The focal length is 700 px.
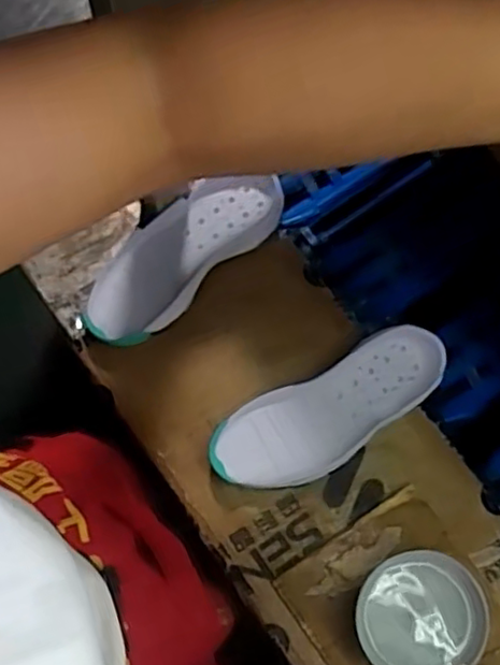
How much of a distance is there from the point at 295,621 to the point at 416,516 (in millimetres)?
154

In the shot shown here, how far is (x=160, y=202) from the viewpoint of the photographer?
75.2cm

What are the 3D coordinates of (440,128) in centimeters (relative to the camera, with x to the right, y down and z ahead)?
(7.9, -8.3, 30.5)

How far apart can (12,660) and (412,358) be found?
51.8 centimetres

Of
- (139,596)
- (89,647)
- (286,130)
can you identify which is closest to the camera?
(89,647)

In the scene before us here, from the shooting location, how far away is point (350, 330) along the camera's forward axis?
0.723 meters

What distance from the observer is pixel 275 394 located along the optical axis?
0.674m

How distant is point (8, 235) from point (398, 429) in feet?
1.644

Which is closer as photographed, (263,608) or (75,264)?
(263,608)

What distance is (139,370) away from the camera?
0.722 meters

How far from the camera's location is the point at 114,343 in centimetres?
69.7

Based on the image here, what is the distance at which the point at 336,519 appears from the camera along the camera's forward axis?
660 mm

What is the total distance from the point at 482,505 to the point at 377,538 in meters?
0.110

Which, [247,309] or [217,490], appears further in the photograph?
[247,309]

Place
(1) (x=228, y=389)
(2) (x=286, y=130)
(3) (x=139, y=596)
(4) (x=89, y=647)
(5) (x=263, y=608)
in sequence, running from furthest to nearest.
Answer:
(1) (x=228, y=389)
(5) (x=263, y=608)
(3) (x=139, y=596)
(2) (x=286, y=130)
(4) (x=89, y=647)

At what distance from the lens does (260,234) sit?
751mm

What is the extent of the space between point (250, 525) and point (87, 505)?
0.711ft

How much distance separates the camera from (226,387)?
714 mm

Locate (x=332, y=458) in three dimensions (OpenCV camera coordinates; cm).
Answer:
(7.8, 11.9, 65.1)

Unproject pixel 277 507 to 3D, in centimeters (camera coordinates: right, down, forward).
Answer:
(2.7, 17.1, 66.6)

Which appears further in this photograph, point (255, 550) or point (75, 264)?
point (75, 264)

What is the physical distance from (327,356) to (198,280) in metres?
0.151

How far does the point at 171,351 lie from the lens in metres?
0.729
